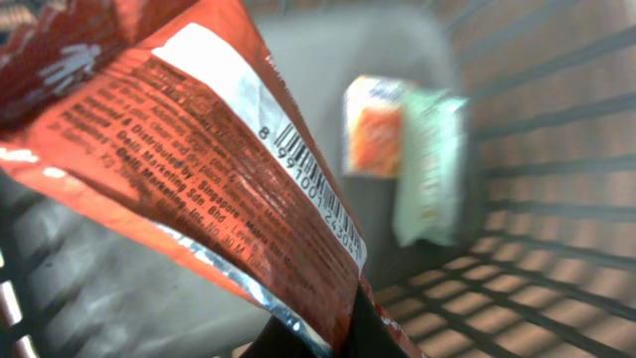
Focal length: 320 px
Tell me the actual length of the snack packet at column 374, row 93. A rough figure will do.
about 8 cm

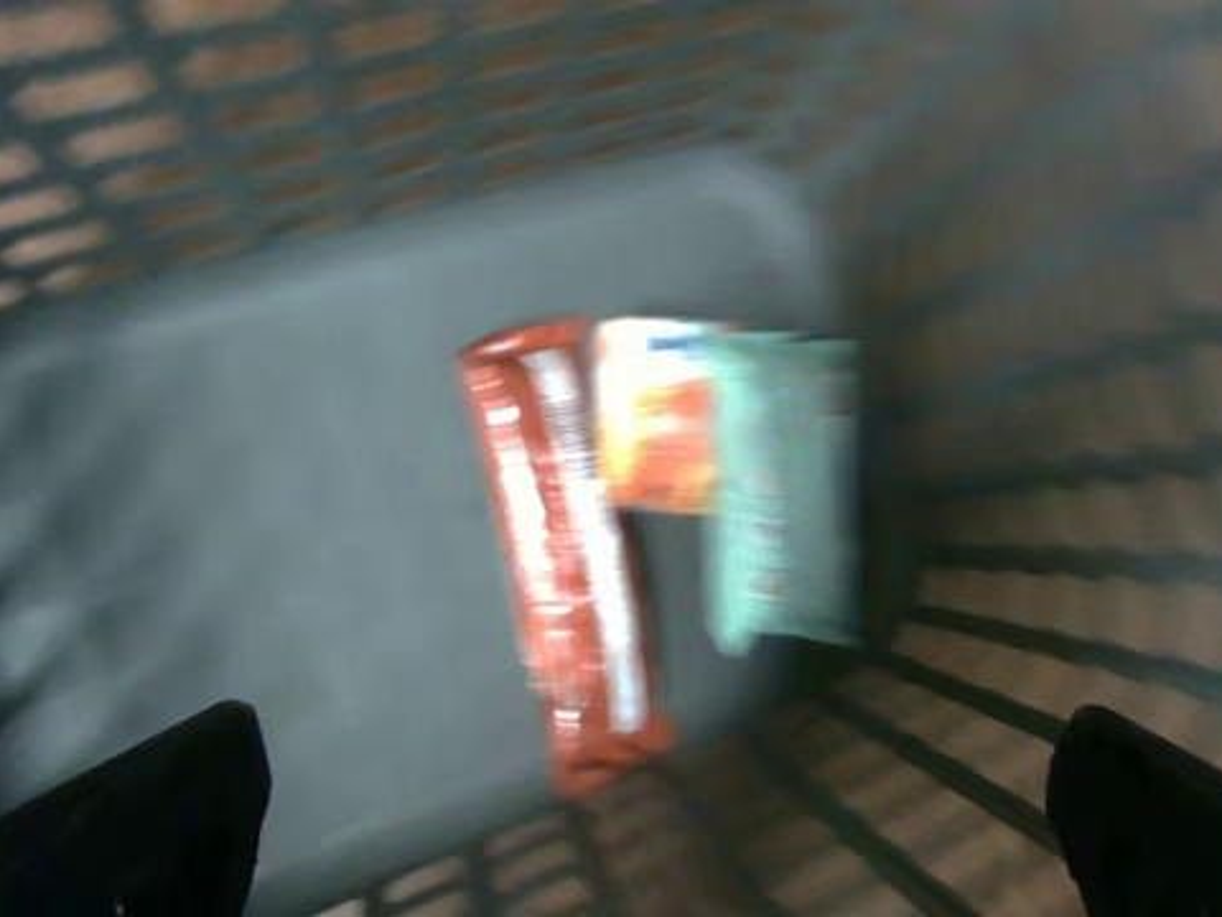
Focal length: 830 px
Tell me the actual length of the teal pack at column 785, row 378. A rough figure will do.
about 12 cm

